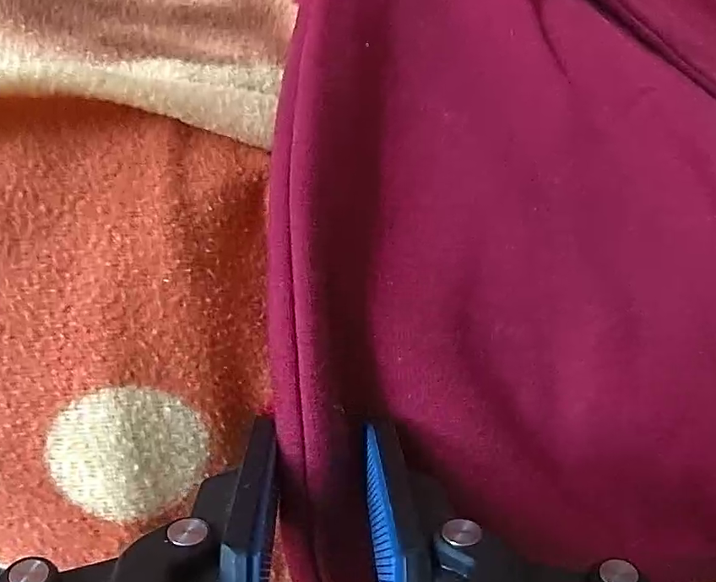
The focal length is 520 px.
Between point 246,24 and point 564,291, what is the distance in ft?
0.442

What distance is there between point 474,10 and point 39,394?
0.661 feet

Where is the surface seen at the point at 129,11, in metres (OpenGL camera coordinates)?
(-0.070, 0.090, -0.136)

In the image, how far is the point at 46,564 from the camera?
0.061 metres

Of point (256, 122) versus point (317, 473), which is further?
point (256, 122)

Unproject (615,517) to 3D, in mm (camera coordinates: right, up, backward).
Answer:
(83, -70, -138)

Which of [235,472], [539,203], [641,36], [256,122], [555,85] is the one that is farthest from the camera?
[641,36]

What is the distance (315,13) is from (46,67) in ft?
0.264

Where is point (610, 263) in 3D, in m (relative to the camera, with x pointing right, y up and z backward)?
(0.089, 0.010, -0.167)

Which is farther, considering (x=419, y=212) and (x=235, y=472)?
(x=419, y=212)

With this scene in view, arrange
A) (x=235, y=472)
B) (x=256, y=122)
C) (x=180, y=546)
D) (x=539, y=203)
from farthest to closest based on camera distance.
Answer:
(x=539, y=203) → (x=256, y=122) → (x=235, y=472) → (x=180, y=546)

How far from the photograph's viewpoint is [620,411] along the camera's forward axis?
0.143 meters

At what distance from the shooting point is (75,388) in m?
0.094

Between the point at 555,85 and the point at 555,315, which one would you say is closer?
the point at 555,315

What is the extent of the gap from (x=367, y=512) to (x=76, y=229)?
9.1cm

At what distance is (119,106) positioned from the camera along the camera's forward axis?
0.118m

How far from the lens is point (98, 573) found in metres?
0.067

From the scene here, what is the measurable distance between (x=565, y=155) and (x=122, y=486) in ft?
0.572

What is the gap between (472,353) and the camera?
134 mm

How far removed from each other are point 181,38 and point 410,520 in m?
0.144

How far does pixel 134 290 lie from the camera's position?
0.339 ft

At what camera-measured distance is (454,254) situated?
0.468ft

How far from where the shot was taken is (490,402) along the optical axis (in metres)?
0.131
